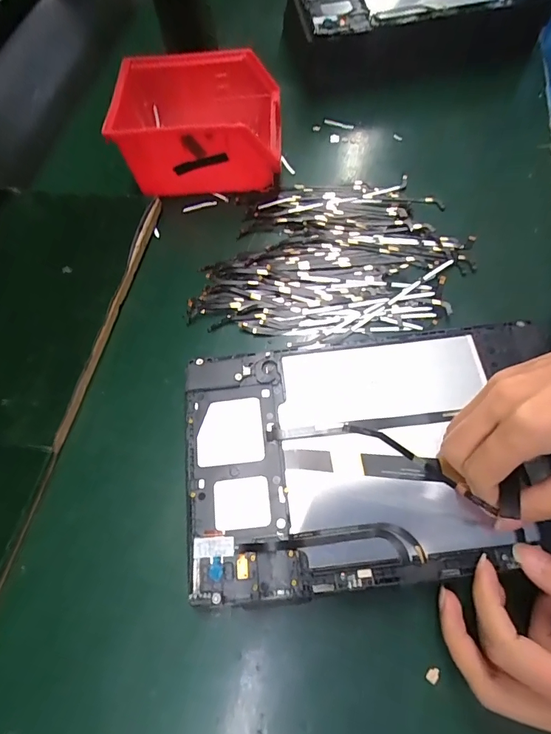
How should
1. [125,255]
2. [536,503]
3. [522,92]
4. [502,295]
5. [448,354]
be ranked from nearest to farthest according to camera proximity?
1. [536,503]
2. [448,354]
3. [502,295]
4. [125,255]
5. [522,92]

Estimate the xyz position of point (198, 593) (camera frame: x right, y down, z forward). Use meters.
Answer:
(-0.042, 0.122, 0.222)

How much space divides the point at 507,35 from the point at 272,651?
58.2 cm

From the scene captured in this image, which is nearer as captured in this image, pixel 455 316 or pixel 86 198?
pixel 455 316

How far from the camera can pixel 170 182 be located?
0.38 meters

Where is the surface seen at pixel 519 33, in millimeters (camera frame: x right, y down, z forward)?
(247, -338, 418)

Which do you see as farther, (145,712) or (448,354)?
(448,354)

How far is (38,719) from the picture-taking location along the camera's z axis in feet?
0.74

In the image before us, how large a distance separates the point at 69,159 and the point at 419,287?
41.7 cm

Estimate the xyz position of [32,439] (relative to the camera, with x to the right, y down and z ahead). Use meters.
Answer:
(-0.169, 0.050, 0.286)

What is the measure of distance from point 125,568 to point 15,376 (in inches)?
6.50

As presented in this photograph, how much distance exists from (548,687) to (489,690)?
0.03m

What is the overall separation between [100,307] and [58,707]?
0.26 meters

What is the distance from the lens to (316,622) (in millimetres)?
238

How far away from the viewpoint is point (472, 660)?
206mm

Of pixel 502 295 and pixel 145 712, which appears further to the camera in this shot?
pixel 502 295

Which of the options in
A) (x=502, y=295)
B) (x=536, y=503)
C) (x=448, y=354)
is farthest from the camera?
(x=502, y=295)

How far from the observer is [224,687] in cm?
22.9

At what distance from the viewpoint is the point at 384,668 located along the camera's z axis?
229 millimetres

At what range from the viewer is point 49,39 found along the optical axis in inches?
28.94

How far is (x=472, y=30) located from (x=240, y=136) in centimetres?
28.1

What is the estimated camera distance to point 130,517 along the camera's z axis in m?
0.27

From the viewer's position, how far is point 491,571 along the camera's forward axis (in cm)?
21.3
